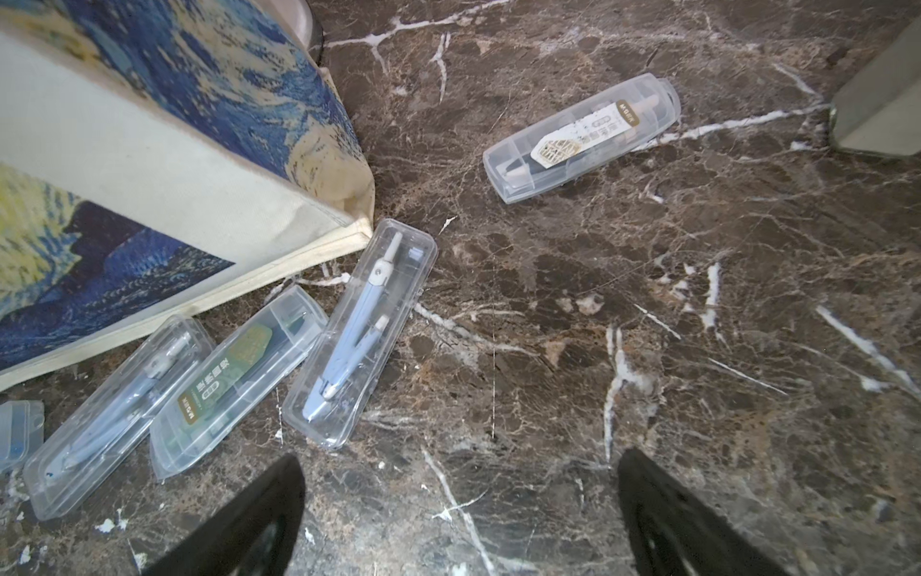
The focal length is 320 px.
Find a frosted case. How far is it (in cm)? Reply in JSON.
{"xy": [264, 351], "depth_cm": 21.3}
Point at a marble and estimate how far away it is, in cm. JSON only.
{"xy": [682, 308], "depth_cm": 19.5}
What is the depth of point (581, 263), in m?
0.212
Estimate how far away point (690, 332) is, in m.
0.190
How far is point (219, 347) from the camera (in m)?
0.219
